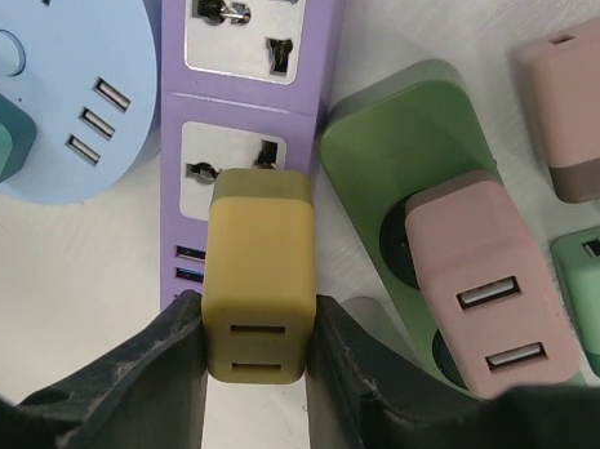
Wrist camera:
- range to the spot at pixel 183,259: 18.0 centimetres
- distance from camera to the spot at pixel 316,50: 14.1 centimetres
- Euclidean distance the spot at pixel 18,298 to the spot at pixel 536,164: 24.5 centimetres
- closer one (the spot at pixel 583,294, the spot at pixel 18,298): the spot at pixel 583,294
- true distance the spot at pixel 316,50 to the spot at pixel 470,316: 8.0 centimetres
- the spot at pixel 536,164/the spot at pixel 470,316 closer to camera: the spot at pixel 470,316
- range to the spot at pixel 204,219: 17.1 centimetres
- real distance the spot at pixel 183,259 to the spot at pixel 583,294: 13.2 centimetres
